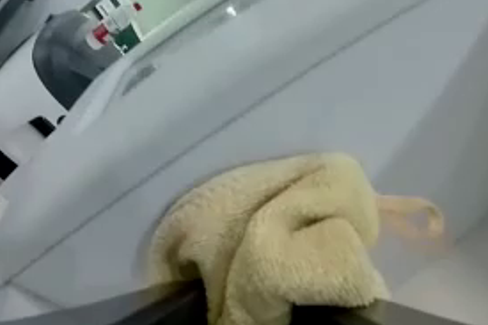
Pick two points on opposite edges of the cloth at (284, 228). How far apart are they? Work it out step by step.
True size ≈ 5.1 cm
Edge pixels: (248, 165), (328, 304)
Size in the image = √((328 − 248)² + (304 − 165)²) = 160 px
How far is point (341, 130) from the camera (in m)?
0.098
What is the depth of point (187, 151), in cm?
8.5
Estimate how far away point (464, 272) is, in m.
0.197
